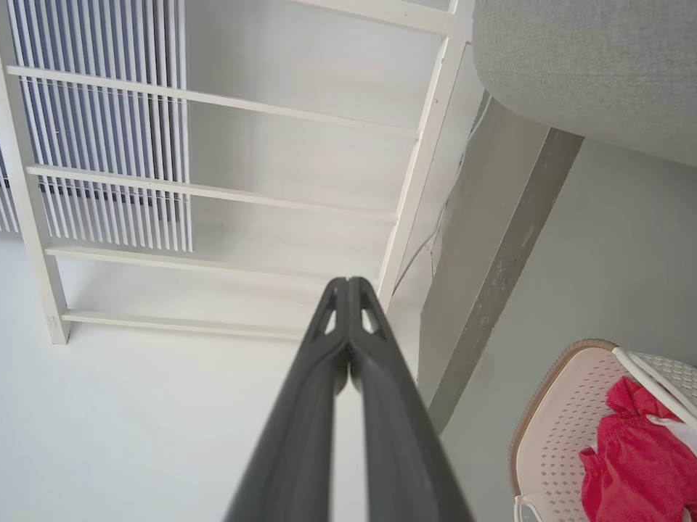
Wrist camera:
Farther one, the surface at <610, 88> or the surface at <143, 422>? Answer: surface at <143, 422>
Distance from camera to the surface at <436, 322> minus distance to the surface at <502, 340>: what is it (cm)? No need to be exact. Leave out the unit. Answer: 19
distance from camera to the surface at <137, 35> (cm)? No need to be exact. Leave out the unit. Answer: 66
From the surface at <421, 301>, how far is the surface at <610, 88> (cm)? No need to be exact. Leave out the unit. Answer: 93
Report the point-to-point distance between the surface at <502, 340> and the surface at <175, 61>. Answer in cm. No need to be exact. Leave out the unit. Answer: 90
In terms of distance from the camera, does the surface at <175, 61> exceed the surface at <421, 301>? Answer: No.
